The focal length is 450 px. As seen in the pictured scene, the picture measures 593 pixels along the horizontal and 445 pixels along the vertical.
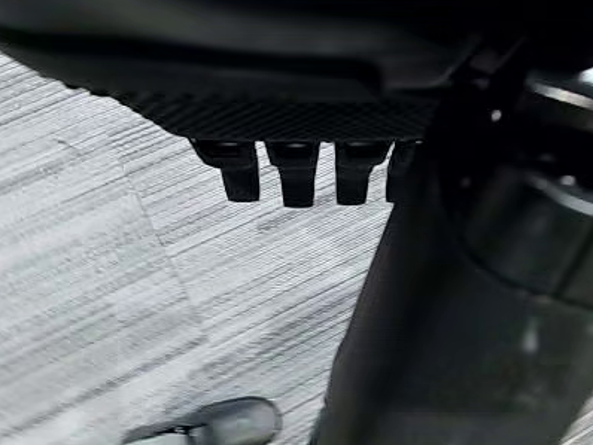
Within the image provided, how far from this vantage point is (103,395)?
56.0 cm

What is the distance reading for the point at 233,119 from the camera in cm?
8.2

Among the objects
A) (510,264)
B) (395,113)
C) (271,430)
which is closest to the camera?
(510,264)

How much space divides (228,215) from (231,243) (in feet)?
0.13

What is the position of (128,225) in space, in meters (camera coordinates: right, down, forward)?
(-0.219, 0.006, 0.616)

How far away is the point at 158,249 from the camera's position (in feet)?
2.01

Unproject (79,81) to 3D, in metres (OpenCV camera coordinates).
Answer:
(-0.030, -0.019, 0.068)

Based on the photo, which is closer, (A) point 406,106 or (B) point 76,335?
(A) point 406,106

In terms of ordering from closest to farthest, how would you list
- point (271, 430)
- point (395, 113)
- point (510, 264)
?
point (510, 264), point (395, 113), point (271, 430)

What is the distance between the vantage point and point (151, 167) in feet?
2.10

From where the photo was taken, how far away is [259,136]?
0.09m

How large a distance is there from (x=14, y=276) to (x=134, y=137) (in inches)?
9.15

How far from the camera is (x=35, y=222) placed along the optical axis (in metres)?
0.61

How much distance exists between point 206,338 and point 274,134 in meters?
0.54

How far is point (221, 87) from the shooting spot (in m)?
0.06

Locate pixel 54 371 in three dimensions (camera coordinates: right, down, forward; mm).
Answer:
(-294, 183, 563)

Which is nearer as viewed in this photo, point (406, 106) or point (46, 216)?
point (406, 106)

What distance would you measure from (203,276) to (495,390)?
57.7 centimetres

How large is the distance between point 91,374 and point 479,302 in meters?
0.61

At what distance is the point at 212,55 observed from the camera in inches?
2.24

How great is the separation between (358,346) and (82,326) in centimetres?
59.3

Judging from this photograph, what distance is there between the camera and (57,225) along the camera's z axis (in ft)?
2.00

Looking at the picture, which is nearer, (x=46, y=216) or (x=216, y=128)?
(x=216, y=128)
